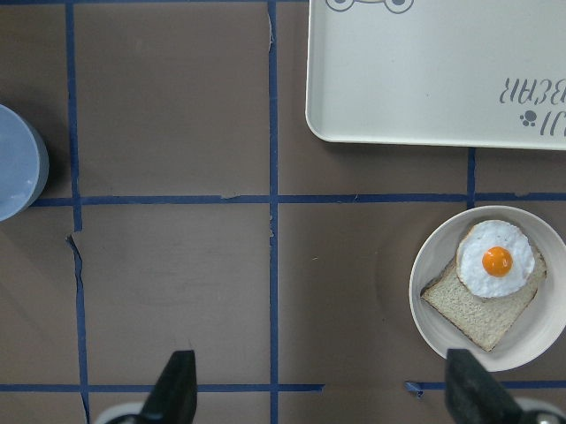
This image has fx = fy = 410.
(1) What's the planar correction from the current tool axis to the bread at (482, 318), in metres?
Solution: 0.222 right; 0.106 down
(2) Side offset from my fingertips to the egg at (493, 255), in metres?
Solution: 0.227 right
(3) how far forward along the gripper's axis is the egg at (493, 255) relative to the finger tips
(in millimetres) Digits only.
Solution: 316
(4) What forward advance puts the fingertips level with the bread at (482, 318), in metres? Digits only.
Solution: 0.324
